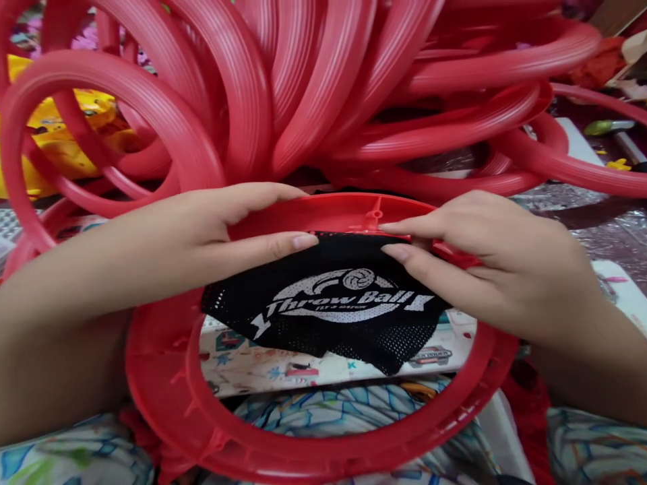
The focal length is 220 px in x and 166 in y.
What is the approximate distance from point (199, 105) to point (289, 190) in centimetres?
14.8

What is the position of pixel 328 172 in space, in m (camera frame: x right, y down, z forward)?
(0.007, -0.131, 0.307)

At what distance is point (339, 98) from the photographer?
165 mm

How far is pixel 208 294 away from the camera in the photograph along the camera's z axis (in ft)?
0.46

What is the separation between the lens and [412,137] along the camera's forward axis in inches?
8.01

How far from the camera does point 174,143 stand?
0.20m

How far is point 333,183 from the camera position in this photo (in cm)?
30.9

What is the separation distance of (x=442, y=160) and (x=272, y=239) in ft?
1.06

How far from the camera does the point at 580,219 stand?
0.26 m

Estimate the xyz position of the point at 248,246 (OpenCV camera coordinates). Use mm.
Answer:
(-38, 3, 114)

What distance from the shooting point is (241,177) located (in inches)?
8.57

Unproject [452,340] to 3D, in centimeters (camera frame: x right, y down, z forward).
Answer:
(13.0, 13.1, 21.2)

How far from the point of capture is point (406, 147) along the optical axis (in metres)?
0.21

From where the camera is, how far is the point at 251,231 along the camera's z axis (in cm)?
14.5
